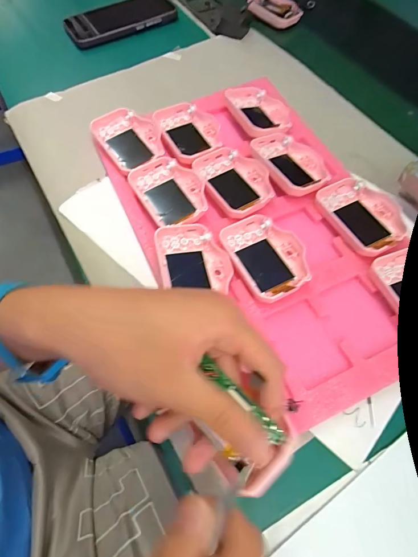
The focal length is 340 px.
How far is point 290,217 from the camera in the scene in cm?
34.0

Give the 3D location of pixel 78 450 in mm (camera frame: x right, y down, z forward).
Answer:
(-156, 206, 406)

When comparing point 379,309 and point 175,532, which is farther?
point 379,309

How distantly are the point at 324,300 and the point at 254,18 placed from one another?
49.2 centimetres

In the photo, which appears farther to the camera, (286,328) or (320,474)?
(286,328)

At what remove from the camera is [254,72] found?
0.47m

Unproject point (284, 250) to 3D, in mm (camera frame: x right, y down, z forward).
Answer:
(70, -26, 311)

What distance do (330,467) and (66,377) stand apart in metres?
0.32

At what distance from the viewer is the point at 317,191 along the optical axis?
13.17 inches

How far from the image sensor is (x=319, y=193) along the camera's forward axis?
33.3 cm

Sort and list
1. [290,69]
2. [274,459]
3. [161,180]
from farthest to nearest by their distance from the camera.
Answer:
1. [290,69]
2. [161,180]
3. [274,459]

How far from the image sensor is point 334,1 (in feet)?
2.27

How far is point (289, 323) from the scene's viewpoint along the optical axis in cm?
28.6

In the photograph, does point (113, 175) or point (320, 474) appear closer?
point (320, 474)

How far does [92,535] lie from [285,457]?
0.816 feet

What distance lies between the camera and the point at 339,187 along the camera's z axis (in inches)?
13.45

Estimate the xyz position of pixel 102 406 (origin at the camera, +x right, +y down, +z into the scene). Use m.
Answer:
(-0.140, 0.169, 0.447)

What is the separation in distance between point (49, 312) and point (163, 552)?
0.13m

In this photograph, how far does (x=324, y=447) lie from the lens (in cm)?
24.9

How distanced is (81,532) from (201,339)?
0.920 feet

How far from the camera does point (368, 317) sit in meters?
0.28

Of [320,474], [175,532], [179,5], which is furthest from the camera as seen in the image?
[179,5]

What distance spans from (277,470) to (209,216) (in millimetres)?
225
